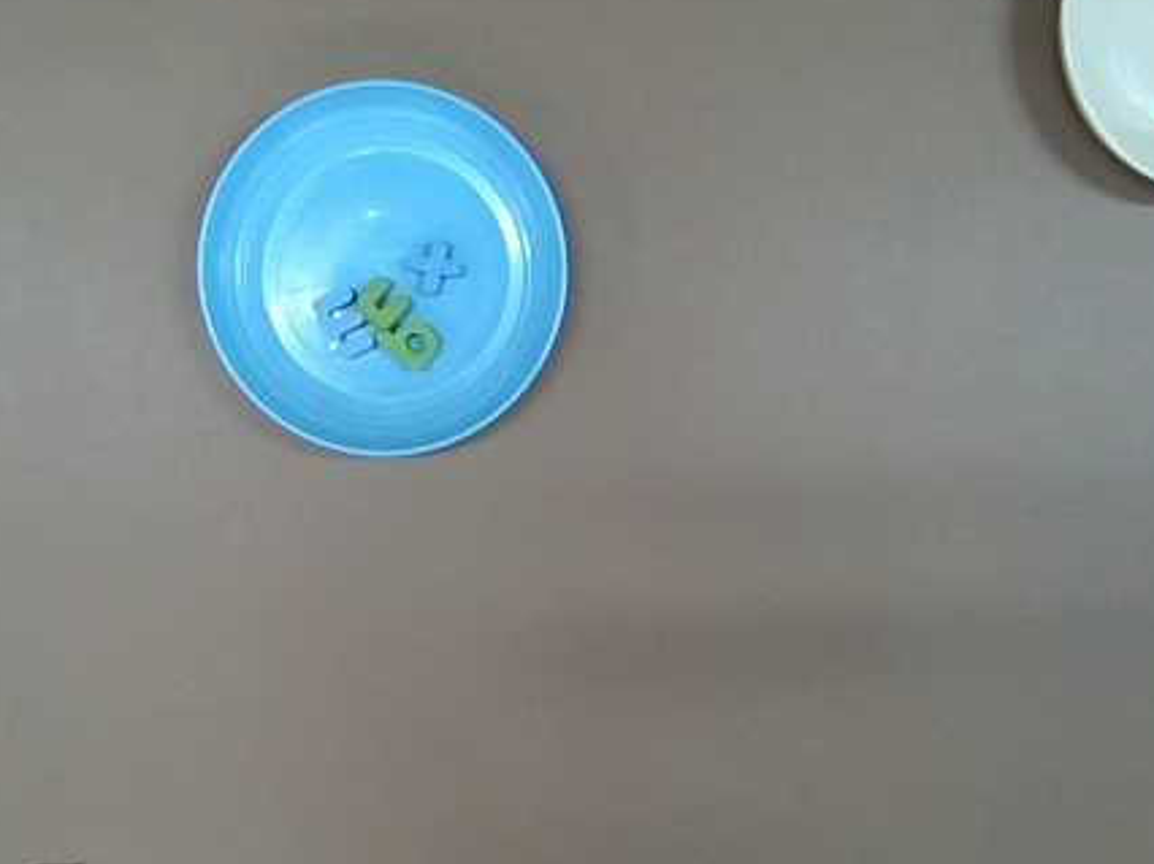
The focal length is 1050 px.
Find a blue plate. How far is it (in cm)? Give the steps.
Pixel: (386, 258)
Opposite edges: (381, 82), (381, 453)
Size in pixels = 453 - 82 = 371 px
Real size ≈ 19.8 cm
Distance = focal length · real size / size in pixels = 1050 · 19.8 / 371 = 56.0 cm
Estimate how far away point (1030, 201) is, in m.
0.598
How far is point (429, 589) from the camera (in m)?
0.614
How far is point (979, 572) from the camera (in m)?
0.624
